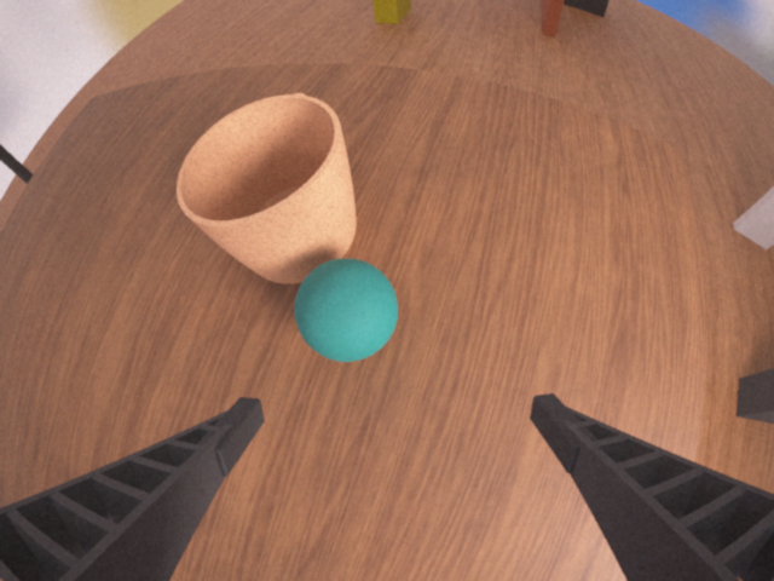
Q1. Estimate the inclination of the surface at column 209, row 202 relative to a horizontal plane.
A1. 87°

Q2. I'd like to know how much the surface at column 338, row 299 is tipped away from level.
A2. 9°

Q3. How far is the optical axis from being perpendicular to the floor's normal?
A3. 68°

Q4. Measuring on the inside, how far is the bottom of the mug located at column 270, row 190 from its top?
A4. 8.2 cm

